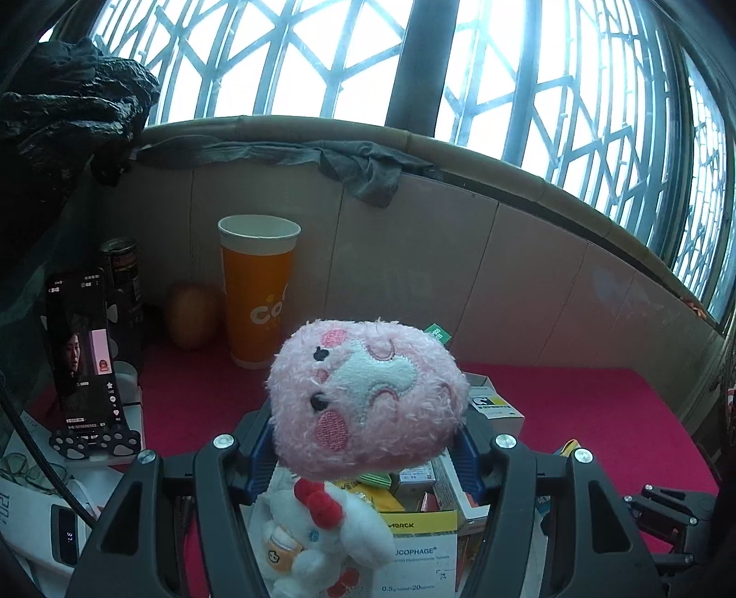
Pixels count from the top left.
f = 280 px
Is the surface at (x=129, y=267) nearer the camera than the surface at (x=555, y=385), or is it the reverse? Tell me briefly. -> The nearer one is the surface at (x=129, y=267).
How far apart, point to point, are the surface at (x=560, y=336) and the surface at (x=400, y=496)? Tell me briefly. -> They're about 0.410m apart.
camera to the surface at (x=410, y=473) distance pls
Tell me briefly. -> Depth: 0.206m.
